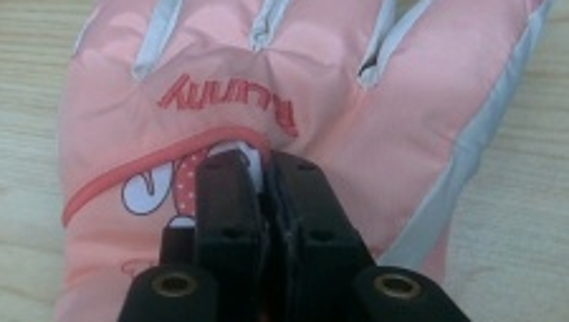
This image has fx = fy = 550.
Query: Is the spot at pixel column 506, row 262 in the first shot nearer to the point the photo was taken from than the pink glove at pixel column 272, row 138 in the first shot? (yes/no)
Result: no
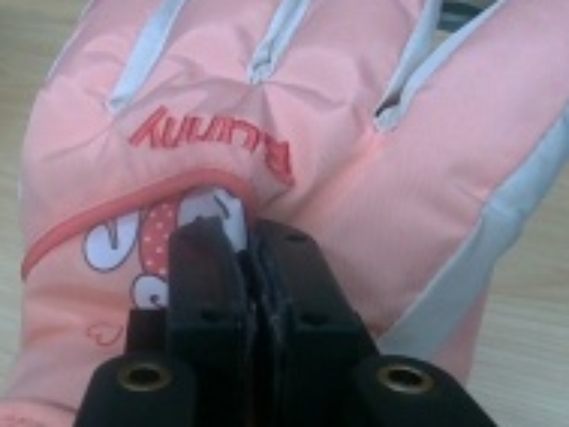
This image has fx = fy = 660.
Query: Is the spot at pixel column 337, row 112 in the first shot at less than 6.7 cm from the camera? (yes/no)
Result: no
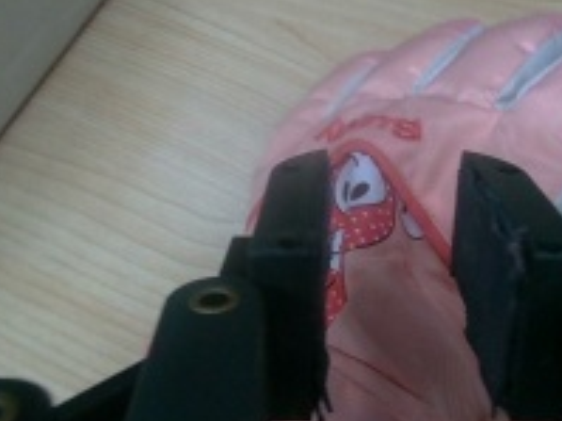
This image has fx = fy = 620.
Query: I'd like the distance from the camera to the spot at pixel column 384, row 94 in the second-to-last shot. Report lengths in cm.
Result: 13
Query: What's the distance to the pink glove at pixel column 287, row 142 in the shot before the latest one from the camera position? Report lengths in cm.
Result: 12
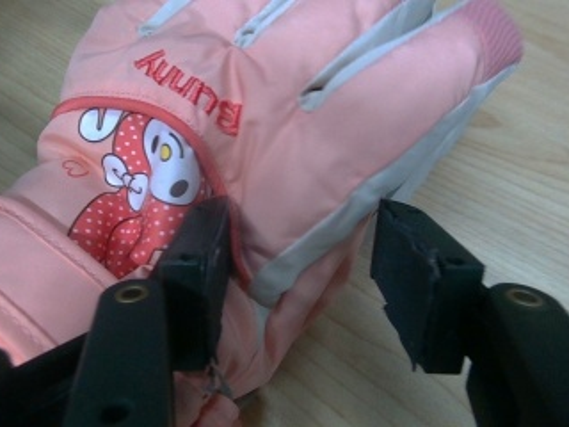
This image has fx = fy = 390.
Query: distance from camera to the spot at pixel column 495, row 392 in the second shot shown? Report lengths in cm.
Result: 25
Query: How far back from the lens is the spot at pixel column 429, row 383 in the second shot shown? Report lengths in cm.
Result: 7
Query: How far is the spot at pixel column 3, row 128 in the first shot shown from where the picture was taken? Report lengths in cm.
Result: 16
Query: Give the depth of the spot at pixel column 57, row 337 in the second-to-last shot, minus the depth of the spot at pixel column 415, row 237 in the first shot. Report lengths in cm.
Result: 11
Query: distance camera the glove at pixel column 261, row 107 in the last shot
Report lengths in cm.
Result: 8
